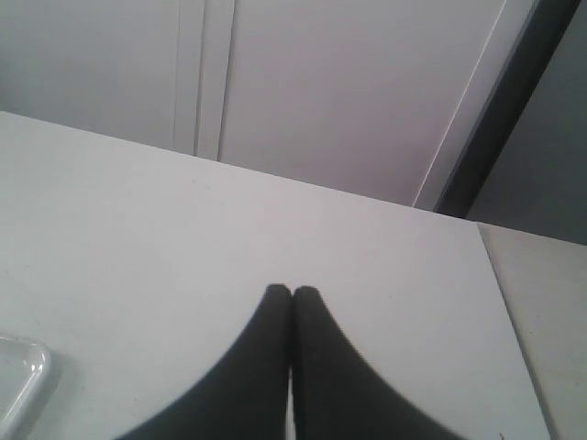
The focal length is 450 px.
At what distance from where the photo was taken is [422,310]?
0.54 meters

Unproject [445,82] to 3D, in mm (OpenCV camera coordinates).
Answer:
(344, -266, 1023)

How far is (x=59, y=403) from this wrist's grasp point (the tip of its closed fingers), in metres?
0.35

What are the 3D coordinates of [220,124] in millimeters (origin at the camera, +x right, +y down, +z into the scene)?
(-184, -198, 1161)

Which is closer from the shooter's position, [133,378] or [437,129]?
[133,378]

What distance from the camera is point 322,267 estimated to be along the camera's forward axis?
22.41 inches

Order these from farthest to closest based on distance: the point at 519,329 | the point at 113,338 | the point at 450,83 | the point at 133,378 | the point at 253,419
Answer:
the point at 450,83 > the point at 519,329 > the point at 113,338 > the point at 133,378 > the point at 253,419

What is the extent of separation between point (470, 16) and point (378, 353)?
76.9 cm

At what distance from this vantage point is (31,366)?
1.304 ft

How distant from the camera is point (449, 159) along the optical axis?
1121 mm

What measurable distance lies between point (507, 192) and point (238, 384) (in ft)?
3.60

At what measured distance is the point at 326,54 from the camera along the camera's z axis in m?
1.02

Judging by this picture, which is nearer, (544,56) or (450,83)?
(544,56)

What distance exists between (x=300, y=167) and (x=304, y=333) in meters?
1.11

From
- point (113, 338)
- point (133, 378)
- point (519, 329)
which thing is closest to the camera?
point (133, 378)

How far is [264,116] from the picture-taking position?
3.705ft

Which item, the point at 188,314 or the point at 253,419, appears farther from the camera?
the point at 188,314

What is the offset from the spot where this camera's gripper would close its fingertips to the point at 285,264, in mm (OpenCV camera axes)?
(-8, 47, 442)

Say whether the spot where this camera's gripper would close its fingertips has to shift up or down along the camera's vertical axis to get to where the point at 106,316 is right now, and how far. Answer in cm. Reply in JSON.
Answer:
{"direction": "down", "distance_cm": 8.4}

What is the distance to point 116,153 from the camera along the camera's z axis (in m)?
0.69

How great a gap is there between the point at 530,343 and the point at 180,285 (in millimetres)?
409

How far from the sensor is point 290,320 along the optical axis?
0.315 feet

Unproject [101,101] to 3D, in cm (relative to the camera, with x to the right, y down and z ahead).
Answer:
(-49.7, -26.1, 118.6)

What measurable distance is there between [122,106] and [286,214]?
0.74m

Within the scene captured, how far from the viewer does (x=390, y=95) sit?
105.1 cm

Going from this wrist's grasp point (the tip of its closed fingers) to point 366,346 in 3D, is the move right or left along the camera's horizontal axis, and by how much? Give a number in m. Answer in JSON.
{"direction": "right", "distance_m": 0.080}

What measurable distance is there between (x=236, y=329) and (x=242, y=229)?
16.0 cm
